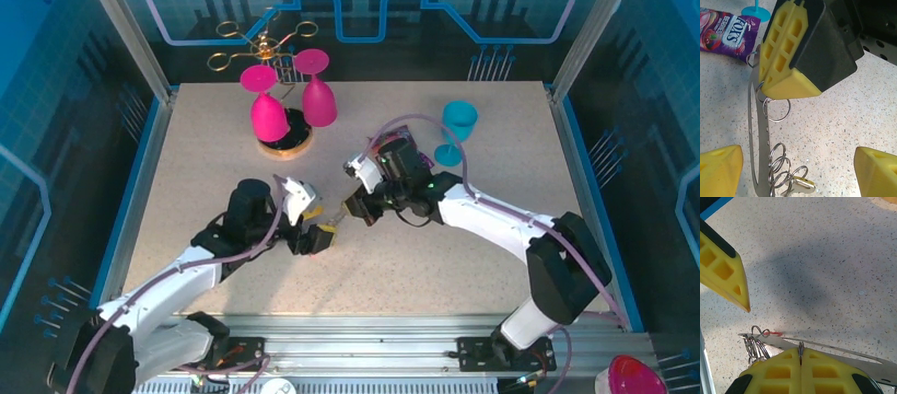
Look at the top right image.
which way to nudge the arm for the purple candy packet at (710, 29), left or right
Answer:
For the purple candy packet at (710, 29), it's left.
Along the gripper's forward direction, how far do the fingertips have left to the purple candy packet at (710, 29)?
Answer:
27.3 centimetres in the pointing direction.
